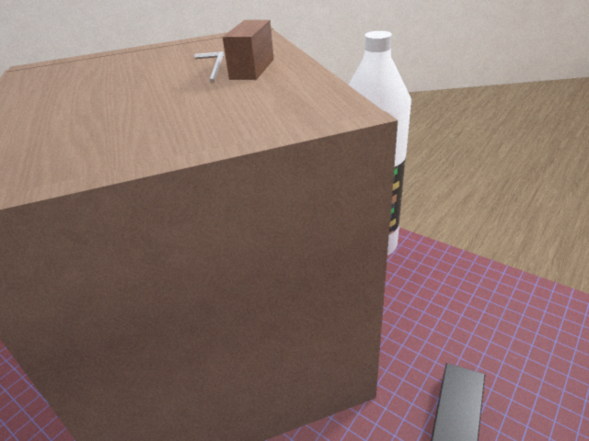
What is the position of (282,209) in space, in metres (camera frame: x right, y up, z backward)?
(-0.008, 0.007, -0.296)

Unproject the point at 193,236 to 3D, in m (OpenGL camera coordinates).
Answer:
(-0.065, -0.010, -0.284)

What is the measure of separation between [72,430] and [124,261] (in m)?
0.172

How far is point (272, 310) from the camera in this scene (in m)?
0.349

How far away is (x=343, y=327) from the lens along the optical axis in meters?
0.392

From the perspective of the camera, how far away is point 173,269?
0.293 metres

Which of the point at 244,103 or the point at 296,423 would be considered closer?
the point at 244,103

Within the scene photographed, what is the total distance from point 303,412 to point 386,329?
0.533ft

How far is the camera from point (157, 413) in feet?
1.222

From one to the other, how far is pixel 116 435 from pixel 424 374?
32.7 cm

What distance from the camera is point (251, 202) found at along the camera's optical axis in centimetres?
28.4

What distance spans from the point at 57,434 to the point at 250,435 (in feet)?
0.707

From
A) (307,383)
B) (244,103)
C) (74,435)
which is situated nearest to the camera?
(244,103)

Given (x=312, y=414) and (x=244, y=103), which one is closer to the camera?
(x=244, y=103)

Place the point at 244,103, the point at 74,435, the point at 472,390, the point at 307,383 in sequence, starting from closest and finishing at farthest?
the point at 244,103, the point at 74,435, the point at 307,383, the point at 472,390

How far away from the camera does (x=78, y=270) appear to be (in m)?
0.270

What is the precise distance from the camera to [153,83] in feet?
1.242

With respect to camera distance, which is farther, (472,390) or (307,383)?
(472,390)

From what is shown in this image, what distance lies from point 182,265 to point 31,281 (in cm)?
8.8

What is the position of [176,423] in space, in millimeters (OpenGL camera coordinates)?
(-104, -179, -388)

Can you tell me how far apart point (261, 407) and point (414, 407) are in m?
0.170

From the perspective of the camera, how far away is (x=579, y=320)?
1.801 feet

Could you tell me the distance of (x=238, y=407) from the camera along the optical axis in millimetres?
407
